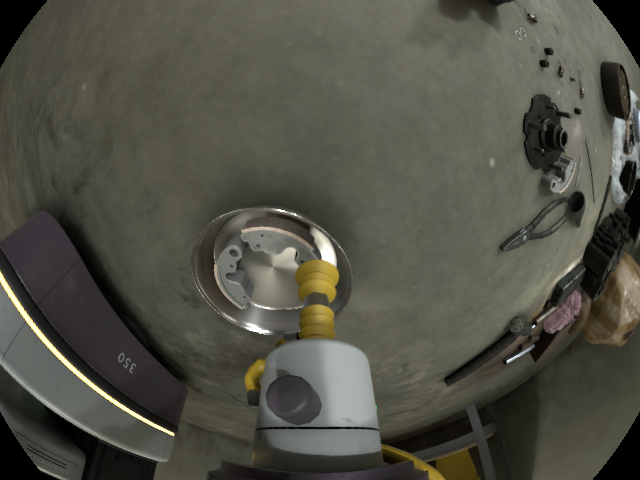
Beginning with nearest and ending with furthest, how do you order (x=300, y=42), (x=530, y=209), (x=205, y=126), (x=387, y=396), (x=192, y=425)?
(x=300, y=42) → (x=205, y=126) → (x=530, y=209) → (x=387, y=396) → (x=192, y=425)

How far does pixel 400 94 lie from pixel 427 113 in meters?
0.03

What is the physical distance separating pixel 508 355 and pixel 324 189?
73.2 centimetres

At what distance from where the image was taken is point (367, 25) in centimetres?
11.2

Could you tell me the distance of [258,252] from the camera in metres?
0.20

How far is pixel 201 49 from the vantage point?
4.56 inches

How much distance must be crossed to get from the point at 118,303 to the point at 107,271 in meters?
0.09

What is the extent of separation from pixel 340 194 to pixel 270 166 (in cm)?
6.5

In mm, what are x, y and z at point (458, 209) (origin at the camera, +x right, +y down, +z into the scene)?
(144, -32, 195)

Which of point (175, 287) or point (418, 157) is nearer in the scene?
point (418, 157)

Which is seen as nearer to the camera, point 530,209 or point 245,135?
point 245,135

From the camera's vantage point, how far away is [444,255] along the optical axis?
22.4cm

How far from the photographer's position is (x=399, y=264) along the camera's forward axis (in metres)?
0.23

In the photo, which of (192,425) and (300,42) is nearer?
(300,42)

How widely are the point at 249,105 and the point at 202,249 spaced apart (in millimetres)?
132

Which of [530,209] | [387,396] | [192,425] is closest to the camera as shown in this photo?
[530,209]

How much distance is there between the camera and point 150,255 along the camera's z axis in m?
0.22

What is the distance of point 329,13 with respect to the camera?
0.350 feet

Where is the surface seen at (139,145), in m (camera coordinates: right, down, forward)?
(-0.183, -0.096, 0.154)

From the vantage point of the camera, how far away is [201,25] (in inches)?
4.03

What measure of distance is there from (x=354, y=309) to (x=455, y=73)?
282 millimetres

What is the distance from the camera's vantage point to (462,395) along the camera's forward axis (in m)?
0.57

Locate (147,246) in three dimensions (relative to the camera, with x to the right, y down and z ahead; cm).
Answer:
(-21.6, 0.8, 21.4)
